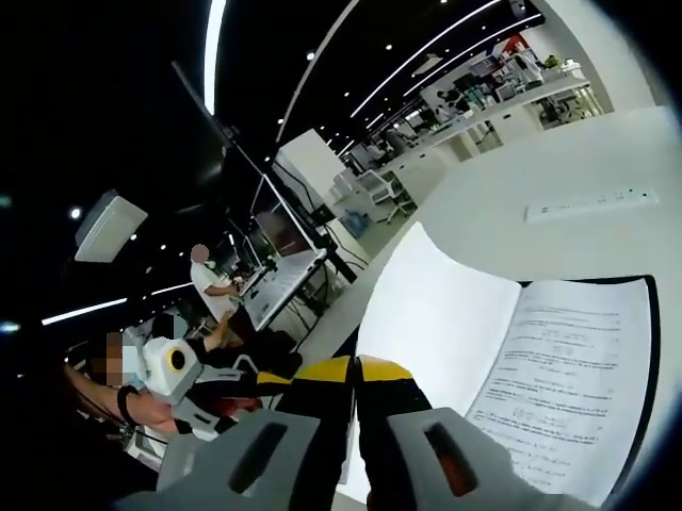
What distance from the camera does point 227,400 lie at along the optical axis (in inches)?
8.10

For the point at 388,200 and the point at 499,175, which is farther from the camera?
the point at 388,200

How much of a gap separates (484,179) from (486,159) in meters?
0.229

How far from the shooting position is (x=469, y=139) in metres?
2.489

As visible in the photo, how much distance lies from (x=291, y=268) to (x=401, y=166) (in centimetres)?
255.3

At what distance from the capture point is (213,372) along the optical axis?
0.216m

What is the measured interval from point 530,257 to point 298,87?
147.71 inches

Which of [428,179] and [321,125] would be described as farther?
[321,125]

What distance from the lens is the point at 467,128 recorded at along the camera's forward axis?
1.812 meters

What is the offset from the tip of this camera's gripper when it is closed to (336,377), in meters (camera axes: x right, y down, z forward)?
(-0.010, -0.012, -0.040)

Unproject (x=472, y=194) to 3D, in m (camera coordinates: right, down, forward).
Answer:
(0.351, -0.190, 0.557)

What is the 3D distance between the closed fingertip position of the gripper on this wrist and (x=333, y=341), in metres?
0.349

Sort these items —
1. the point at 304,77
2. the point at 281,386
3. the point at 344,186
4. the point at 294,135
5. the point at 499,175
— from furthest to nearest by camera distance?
1. the point at 294,135
2. the point at 344,186
3. the point at 304,77
4. the point at 499,175
5. the point at 281,386

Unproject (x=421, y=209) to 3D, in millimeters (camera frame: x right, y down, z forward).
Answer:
(253, -183, 755)

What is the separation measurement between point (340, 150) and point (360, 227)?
93.99 inches

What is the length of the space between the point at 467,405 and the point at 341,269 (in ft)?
2.029

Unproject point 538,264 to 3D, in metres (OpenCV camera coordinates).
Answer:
(0.261, 0.005, 0.230)

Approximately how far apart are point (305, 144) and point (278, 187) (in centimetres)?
454.1

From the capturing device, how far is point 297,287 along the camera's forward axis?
1.713 feet

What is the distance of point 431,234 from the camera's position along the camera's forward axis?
545 mm

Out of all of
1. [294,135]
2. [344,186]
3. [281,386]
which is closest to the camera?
[281,386]

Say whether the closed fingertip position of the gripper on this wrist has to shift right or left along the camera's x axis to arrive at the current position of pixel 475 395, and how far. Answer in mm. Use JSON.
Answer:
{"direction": "right", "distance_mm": 118}

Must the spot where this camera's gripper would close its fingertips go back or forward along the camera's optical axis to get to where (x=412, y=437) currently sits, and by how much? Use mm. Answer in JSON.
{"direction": "back", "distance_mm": 79}

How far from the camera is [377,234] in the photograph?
11.137 feet

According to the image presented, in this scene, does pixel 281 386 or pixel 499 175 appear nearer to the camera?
pixel 281 386

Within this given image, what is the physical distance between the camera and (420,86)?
411.3 centimetres

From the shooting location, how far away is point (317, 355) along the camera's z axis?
44.7cm
